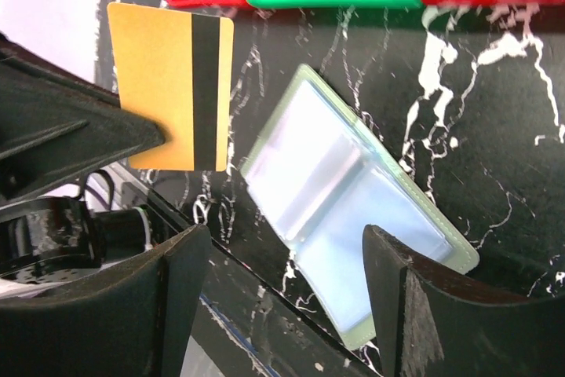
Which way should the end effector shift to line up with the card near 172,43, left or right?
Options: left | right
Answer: left
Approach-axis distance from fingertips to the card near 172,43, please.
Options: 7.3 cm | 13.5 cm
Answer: 7.3 cm
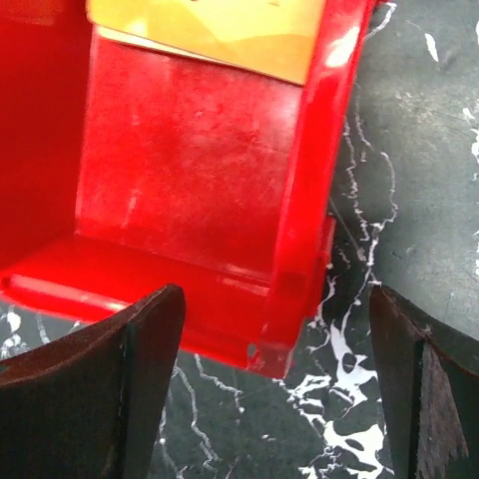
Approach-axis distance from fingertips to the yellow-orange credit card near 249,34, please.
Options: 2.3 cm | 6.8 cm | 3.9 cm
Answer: 6.8 cm
